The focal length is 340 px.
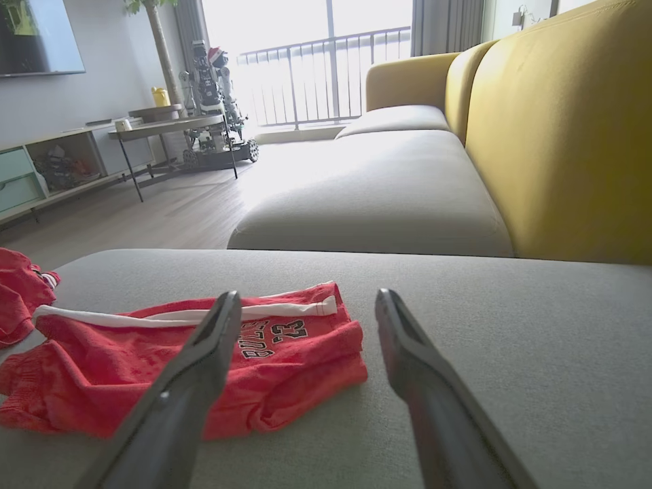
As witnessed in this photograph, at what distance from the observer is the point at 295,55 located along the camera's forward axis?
375.5 centimetres

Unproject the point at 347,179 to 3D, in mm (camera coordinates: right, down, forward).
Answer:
(52, -161, 861)

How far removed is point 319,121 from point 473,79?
2672 mm

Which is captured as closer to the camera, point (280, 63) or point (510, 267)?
point (510, 267)

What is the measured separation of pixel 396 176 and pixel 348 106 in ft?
10.843

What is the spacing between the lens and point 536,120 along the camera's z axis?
589mm

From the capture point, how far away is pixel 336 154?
119.7 cm

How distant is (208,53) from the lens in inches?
108.89

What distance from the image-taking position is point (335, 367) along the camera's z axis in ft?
0.795

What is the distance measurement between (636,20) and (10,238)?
9.013ft

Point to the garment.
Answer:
(139,379)

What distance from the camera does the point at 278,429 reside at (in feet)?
0.728

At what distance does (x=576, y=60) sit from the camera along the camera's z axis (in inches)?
18.97

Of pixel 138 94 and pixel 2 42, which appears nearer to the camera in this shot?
pixel 2 42

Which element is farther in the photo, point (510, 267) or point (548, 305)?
point (510, 267)

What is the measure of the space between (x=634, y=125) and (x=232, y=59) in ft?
13.844

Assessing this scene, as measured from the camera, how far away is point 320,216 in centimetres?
68.4

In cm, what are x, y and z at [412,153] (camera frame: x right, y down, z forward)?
(25.6, -26.8, 104.1)
